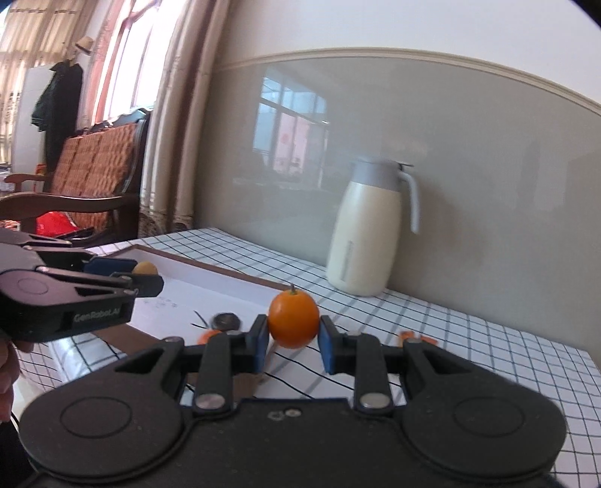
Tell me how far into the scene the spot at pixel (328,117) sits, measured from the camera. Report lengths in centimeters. The spot at pixel (328,117) sits about 63.9 centimeters away.
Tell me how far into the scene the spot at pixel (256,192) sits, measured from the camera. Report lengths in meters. It's roughly 0.789 meters from the lens.
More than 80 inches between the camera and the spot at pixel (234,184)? No
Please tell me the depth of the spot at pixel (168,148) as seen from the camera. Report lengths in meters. It's roughly 0.780 meters from the lens.
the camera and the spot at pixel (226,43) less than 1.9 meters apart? Yes
